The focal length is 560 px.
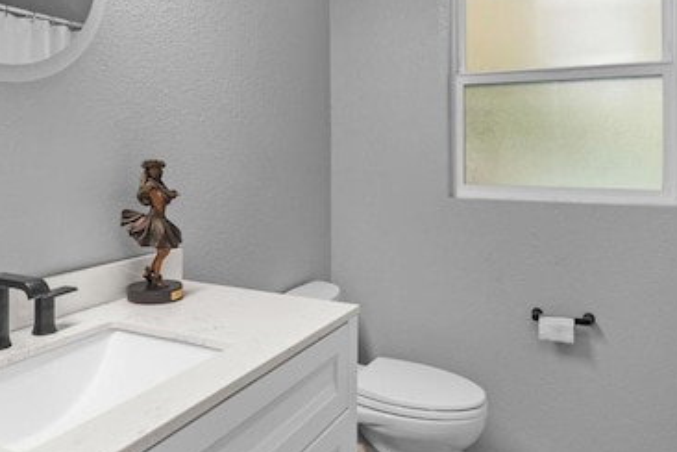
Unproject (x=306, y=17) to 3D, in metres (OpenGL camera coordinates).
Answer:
(-0.14, 0.87, -2.24)

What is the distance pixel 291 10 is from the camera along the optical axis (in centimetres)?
212

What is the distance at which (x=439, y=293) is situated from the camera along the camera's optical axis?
2.41 meters

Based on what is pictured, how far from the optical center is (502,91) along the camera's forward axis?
2.33 meters

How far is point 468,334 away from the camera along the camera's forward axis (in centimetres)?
237

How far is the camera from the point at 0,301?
101cm

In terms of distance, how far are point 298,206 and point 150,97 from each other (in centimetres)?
93

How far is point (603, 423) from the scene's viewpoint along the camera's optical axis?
2.24m

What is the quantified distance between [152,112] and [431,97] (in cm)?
126

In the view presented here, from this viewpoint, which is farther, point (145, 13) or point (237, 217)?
point (237, 217)

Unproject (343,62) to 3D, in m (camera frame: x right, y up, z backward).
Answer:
(0.02, 0.74, -2.45)

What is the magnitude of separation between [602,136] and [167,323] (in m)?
1.80

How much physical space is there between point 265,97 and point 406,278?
0.99m

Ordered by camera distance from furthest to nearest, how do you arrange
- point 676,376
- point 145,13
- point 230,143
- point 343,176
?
point 343,176 > point 676,376 > point 230,143 > point 145,13

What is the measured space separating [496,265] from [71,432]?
1.86 m

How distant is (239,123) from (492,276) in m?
1.18

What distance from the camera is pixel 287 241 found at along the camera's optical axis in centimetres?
220

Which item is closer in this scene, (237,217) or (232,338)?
(232,338)

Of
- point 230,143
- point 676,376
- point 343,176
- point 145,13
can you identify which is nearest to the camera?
point 145,13

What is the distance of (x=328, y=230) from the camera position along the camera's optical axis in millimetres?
2542

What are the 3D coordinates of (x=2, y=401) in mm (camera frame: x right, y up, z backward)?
(-591, -304, -973)

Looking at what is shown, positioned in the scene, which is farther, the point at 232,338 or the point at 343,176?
the point at 343,176

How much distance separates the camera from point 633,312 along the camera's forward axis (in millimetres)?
2155
